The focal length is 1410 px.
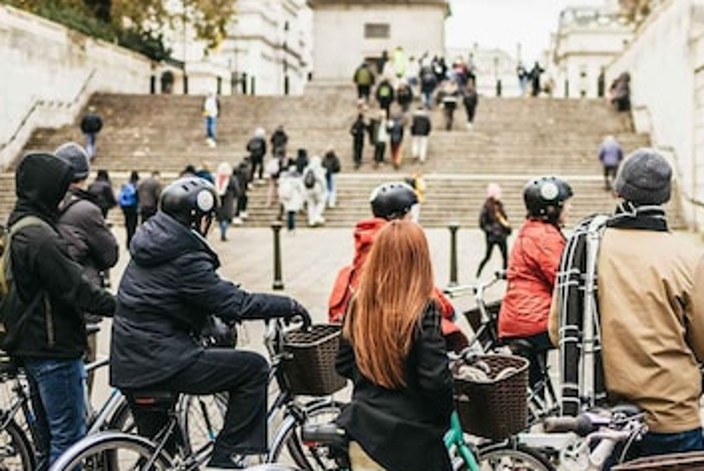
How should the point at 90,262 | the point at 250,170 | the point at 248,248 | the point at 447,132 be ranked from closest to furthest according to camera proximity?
the point at 90,262
the point at 248,248
the point at 250,170
the point at 447,132

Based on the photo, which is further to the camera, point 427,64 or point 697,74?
point 427,64

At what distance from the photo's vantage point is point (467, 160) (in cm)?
3615

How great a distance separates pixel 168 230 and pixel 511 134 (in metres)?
32.1

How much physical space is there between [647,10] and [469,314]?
4166 centimetres

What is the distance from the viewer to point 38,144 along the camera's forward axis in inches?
1556

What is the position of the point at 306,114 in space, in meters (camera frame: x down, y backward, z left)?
(-3.57, -41.68, 1.34)

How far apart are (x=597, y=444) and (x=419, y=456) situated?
2.79 ft

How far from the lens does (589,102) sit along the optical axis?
42.0 meters

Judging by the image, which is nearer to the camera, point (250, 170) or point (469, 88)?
point (250, 170)

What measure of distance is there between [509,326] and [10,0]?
1503 inches

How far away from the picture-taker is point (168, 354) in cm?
646

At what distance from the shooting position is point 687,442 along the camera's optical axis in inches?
216

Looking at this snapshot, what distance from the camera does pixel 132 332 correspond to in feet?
21.3

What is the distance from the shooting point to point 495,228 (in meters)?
20.6

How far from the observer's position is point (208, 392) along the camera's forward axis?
654cm

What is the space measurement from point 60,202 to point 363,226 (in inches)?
77.9

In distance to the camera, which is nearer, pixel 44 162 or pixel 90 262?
pixel 44 162

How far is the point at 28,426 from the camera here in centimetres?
719

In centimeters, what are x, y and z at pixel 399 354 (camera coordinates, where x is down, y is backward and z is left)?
(43, -515, -18)

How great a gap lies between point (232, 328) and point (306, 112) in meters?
35.0

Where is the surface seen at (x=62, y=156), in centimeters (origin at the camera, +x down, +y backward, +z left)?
(-43, -780, 157)

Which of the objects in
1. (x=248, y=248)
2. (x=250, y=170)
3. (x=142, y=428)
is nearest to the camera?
(x=142, y=428)
